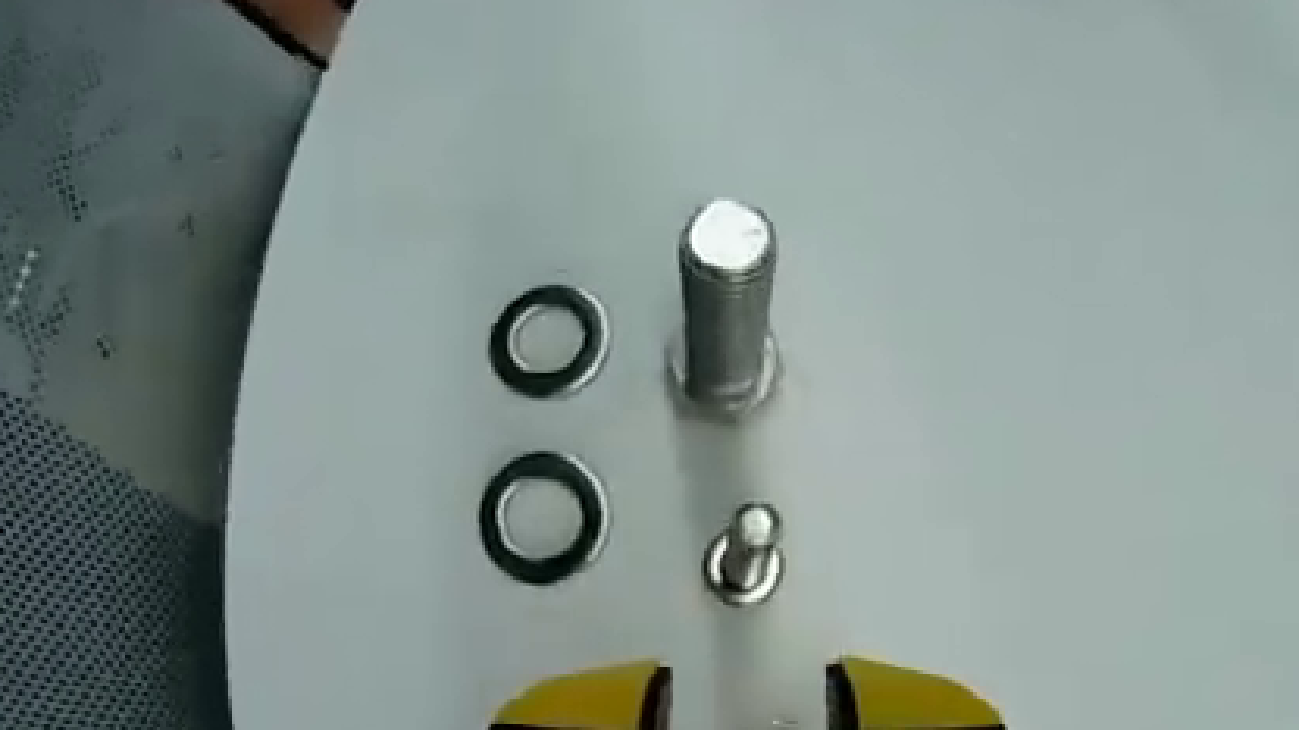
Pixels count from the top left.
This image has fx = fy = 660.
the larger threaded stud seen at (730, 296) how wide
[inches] 0.7 in
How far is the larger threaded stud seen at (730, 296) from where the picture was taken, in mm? 129 mm
